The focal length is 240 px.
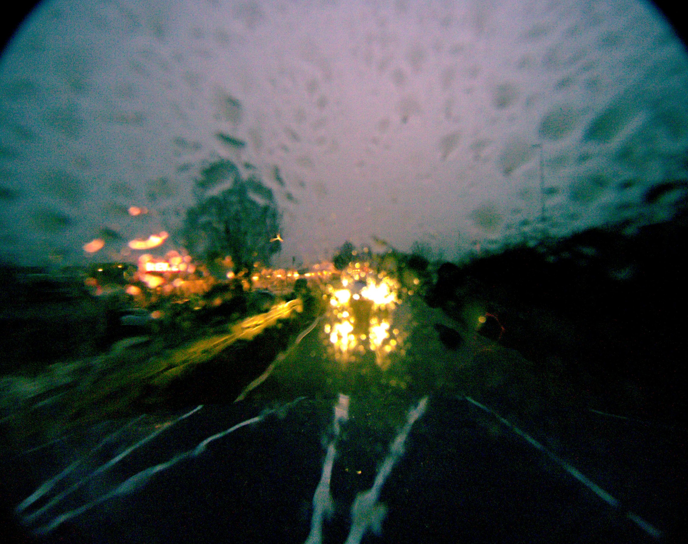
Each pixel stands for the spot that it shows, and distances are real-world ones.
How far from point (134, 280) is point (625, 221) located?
48.0 m

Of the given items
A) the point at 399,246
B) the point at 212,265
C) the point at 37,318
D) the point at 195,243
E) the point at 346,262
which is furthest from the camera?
the point at 399,246

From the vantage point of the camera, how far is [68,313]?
14.7m

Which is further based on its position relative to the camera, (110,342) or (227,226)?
(110,342)

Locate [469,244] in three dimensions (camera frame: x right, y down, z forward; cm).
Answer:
(2110, -517, 4095)

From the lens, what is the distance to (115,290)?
34.0 m

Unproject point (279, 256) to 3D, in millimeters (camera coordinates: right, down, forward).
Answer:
(-3020, -837, 11150)

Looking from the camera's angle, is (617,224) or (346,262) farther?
(346,262)

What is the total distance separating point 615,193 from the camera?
102 inches

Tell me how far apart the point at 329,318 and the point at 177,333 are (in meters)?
12.8

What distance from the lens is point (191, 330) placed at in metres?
17.1

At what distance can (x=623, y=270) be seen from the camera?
101 inches

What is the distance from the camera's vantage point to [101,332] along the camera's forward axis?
13539mm

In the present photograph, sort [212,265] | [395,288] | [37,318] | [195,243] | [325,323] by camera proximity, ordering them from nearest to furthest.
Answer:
[325,323] < [212,265] < [195,243] < [37,318] < [395,288]

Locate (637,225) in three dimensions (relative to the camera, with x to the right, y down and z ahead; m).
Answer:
(3.12, -0.52, 2.58)

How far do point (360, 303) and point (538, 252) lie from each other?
17.1m

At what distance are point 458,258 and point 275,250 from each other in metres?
38.9

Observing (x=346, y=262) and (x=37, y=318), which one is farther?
(x=346, y=262)

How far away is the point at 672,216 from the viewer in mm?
2354

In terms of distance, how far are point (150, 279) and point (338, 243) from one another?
30200 millimetres

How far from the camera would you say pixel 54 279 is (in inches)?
1128

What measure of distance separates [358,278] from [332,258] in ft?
83.5

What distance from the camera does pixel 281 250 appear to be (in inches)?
398
